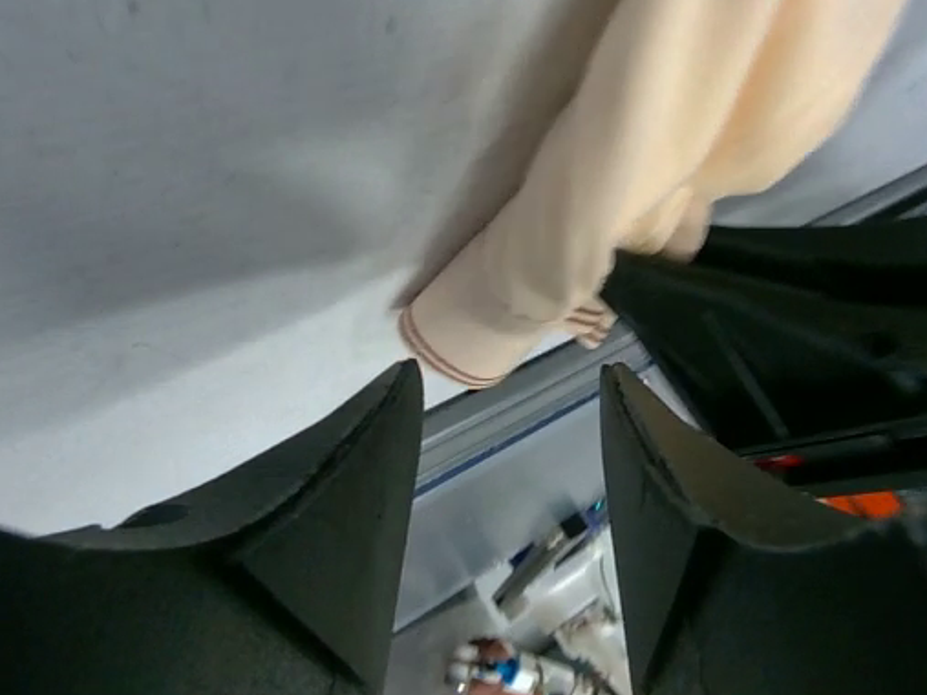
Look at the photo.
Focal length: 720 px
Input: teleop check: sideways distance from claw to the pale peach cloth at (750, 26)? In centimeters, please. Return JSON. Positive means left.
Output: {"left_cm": -4.3}
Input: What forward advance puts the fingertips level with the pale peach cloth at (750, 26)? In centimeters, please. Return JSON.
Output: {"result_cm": 4.0}
